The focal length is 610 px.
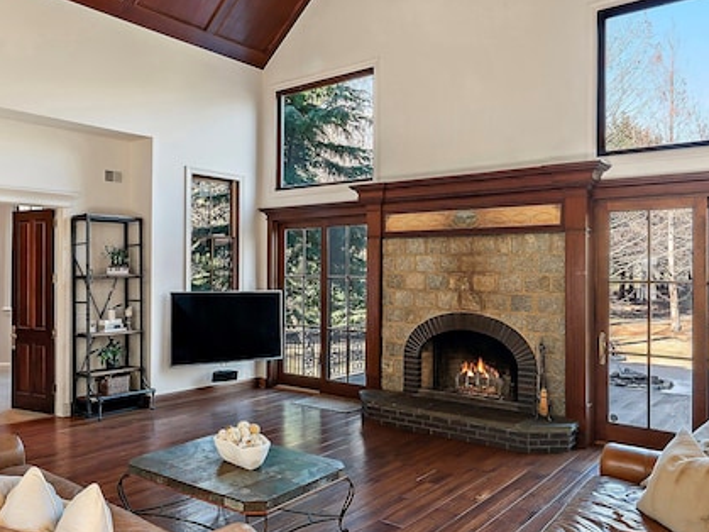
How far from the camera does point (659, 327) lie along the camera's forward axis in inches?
217

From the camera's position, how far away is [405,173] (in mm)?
6947

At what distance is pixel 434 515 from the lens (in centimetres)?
385

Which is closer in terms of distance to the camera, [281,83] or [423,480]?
[423,480]

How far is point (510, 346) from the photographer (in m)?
5.99

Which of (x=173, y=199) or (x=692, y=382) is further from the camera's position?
(x=173, y=199)

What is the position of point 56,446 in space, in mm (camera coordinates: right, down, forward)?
(-2668, 1613, 5232)

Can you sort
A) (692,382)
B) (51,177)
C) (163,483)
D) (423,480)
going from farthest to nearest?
(51,177), (692,382), (423,480), (163,483)

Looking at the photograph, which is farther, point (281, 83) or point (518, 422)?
point (281, 83)

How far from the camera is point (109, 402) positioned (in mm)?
6650

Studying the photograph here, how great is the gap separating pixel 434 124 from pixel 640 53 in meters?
2.04

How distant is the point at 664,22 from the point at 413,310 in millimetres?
3521

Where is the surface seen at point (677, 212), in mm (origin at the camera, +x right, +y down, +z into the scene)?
(2806, -459, 5465)

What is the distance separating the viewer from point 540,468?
16.1ft

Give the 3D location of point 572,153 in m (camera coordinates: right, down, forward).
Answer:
(2.06, -1.06, 5.90)

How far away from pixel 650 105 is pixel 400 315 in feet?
10.2

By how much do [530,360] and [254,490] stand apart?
139 inches

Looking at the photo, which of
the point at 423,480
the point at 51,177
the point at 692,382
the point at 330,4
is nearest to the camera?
the point at 423,480

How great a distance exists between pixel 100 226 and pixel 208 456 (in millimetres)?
4153

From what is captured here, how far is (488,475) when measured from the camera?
4.69 m

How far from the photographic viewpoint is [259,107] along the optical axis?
8.33m

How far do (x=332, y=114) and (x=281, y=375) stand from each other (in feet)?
11.5

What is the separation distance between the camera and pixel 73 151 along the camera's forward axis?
6.62 metres
